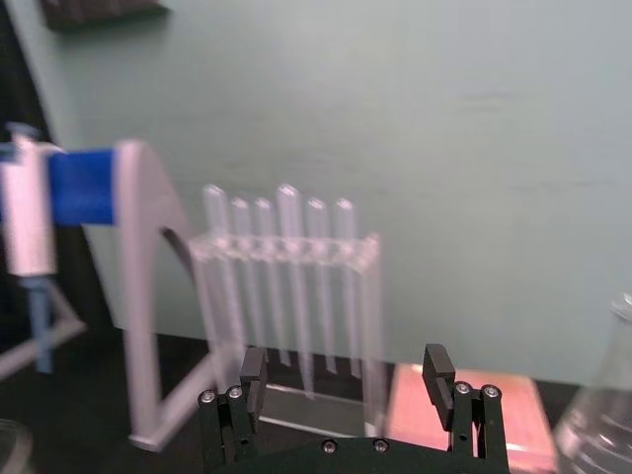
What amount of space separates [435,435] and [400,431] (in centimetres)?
2.6

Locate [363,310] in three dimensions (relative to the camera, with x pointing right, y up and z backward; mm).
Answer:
(38, -56, -301)

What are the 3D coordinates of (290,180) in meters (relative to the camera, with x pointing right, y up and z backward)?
(-0.045, 0.108, -0.728)

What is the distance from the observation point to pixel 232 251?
0.33 m

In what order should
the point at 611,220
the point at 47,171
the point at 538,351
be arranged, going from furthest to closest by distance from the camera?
the point at 538,351 > the point at 611,220 > the point at 47,171

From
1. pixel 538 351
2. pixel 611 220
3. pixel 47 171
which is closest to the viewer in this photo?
pixel 47 171

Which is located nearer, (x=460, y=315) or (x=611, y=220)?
(x=611, y=220)

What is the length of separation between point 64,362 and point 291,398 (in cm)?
32.2

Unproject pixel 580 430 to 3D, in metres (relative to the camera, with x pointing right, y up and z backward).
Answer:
(0.190, -0.138, -0.277)

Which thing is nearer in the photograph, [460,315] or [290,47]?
[290,47]

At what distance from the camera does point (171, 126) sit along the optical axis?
2.509ft

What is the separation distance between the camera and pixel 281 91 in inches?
26.62

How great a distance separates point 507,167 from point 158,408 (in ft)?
1.89

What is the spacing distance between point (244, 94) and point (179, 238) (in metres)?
0.41

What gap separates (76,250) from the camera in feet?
2.81

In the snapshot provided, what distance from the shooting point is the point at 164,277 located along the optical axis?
922 millimetres

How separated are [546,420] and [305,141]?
1.749 feet

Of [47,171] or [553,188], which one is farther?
[553,188]

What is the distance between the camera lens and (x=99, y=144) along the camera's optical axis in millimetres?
830

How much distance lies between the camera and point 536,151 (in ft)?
1.91

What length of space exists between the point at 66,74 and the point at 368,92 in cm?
62.6

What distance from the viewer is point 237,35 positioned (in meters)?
0.67

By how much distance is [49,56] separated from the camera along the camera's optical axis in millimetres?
784
